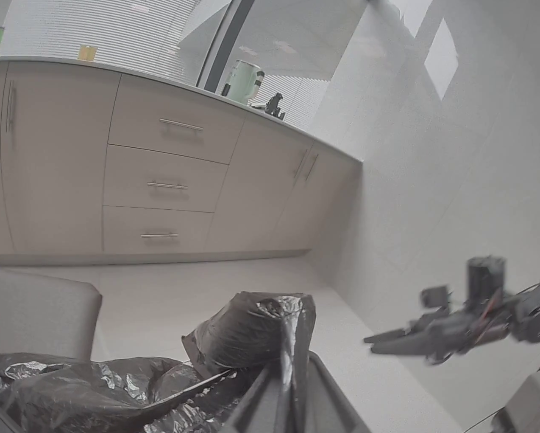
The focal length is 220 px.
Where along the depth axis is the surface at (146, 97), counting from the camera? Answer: Around 0.608 meters.
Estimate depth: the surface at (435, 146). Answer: Around 0.894 meters.
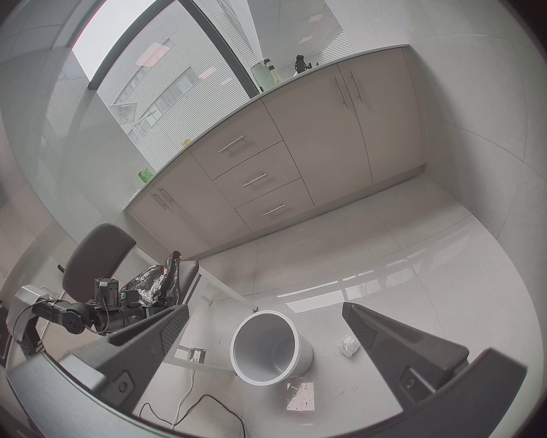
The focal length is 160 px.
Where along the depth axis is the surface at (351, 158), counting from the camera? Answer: Around 0.784 meters.
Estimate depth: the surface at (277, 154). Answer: Around 0.784 meters.
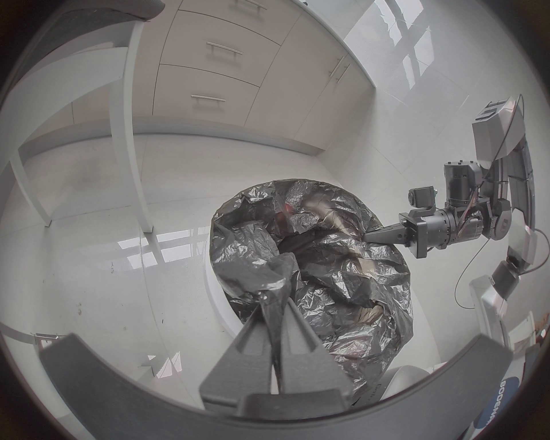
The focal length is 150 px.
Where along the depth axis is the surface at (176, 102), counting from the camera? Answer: Around 0.445 meters.
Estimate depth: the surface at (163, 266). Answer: Around 0.294 meters.
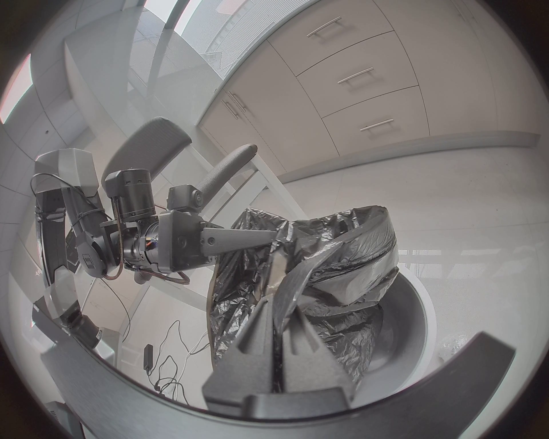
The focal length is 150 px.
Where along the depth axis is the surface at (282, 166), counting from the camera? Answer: Around 0.958 meters.
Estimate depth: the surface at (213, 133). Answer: Around 0.951 meters.
